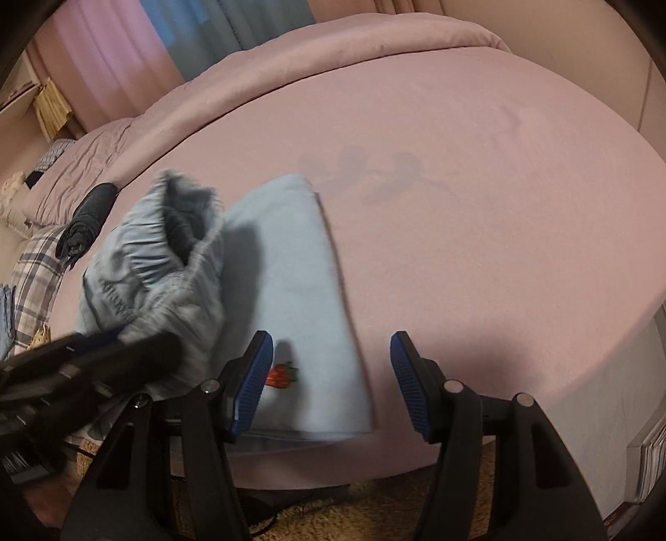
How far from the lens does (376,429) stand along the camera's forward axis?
110mm

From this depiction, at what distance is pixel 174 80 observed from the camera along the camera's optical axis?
0.870 meters

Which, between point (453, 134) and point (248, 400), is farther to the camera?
point (453, 134)

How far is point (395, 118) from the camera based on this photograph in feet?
0.810

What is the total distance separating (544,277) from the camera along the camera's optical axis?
116mm

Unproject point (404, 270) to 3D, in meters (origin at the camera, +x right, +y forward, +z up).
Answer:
(0.042, 0.146, 0.001)

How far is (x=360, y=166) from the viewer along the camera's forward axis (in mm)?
210

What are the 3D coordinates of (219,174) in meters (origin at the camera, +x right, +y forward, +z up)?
(-0.155, 0.309, 0.134)

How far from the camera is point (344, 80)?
382 mm

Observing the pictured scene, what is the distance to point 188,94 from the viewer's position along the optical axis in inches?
26.86

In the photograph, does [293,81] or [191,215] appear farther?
[293,81]

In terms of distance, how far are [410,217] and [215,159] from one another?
1.097ft

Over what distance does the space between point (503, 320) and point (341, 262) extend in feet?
0.340

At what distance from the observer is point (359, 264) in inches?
6.14

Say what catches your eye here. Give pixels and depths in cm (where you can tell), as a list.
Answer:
- rolled duvet (333, 54): 42.5 cm
- flat leg (291, 271): 15.8 cm
- dark folded garment (87, 220)

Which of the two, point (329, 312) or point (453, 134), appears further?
point (453, 134)

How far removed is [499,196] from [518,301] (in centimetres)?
8.3

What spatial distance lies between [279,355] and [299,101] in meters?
0.423
